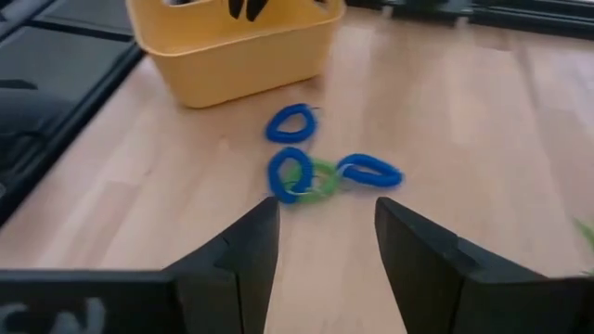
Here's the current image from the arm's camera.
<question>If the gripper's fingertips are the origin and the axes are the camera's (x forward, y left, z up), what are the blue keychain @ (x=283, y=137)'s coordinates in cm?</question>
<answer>(19.2, 2.3, 4.7)</answer>
